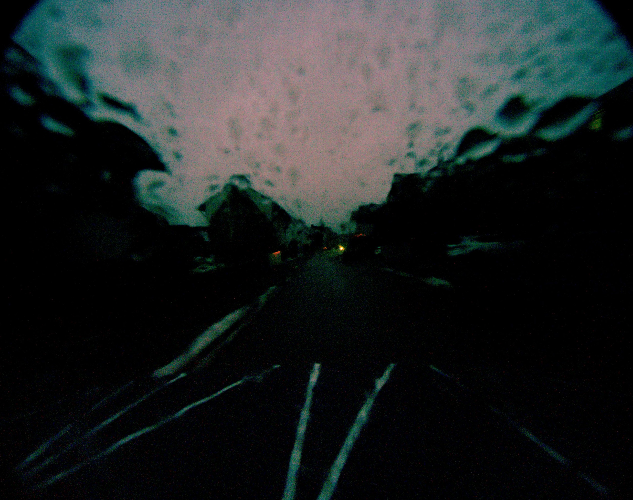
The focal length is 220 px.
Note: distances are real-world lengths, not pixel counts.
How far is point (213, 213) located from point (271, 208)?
7.43 metres

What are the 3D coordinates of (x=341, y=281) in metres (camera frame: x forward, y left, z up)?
(11.42, -1.23, -1.47)

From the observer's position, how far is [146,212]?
9.09 meters

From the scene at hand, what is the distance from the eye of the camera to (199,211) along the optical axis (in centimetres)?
2861

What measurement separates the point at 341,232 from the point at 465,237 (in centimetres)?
3062

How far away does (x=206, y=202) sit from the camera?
2822 cm

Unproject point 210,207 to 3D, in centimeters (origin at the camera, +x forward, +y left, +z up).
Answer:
(2842, 1375, 570)

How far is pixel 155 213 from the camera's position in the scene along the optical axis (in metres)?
9.31

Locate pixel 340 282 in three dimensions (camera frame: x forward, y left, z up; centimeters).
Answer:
(1108, -112, -150)

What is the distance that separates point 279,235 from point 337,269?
17.8m

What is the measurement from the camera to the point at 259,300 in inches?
278

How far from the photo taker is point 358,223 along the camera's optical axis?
61.4 meters

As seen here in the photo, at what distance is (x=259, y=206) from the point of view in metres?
28.5

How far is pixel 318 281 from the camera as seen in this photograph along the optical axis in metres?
11.6

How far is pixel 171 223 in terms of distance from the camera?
10104mm
